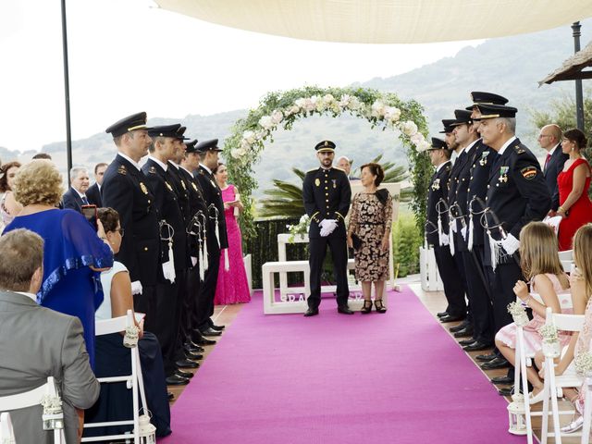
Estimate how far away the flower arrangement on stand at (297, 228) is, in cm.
964.8
